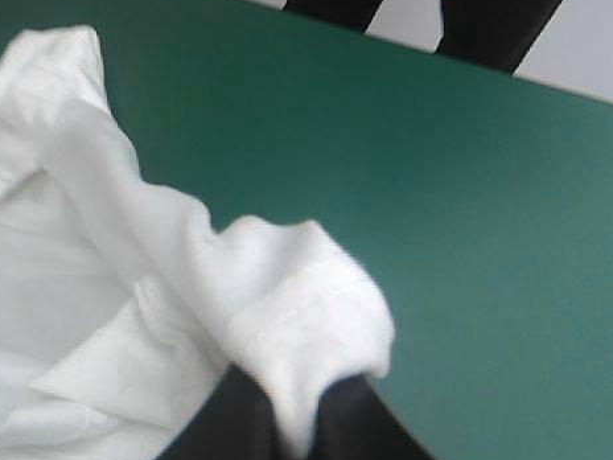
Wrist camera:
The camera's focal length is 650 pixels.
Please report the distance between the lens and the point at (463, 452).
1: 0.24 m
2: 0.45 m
2: 0.45 m
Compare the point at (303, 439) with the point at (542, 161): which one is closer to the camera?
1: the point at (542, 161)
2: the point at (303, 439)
2: the point at (303, 439)
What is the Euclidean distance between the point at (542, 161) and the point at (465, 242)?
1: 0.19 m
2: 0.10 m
2: 0.10 m
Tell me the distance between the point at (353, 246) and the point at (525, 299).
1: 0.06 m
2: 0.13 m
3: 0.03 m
2: 0.13 m
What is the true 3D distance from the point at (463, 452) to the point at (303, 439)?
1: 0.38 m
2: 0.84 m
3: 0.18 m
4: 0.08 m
1: 0.38 m
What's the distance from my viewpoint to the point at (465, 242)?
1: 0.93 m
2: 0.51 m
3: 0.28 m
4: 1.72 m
2: 0.51 m
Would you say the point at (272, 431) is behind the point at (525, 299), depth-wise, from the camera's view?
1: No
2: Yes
1: No
